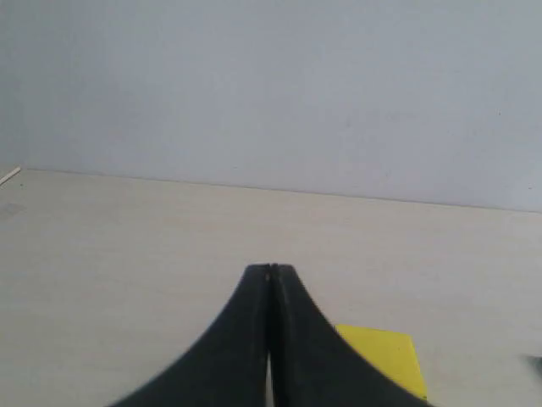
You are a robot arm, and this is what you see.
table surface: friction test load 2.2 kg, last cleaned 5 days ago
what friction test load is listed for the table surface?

The listed friction test load is 2.2 kg.

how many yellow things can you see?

Just one.

how far is it the spot near (386, 355) to point (441, 202)

18.9 inches

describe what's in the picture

A dark gripper points out over a light wooden surface with a flat-looking yellow item partly behind it, a dark object at the right edge, a thin pale stick-like thing at the far left, and a plain pale wall behind.

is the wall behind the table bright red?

No, it's pale grey.

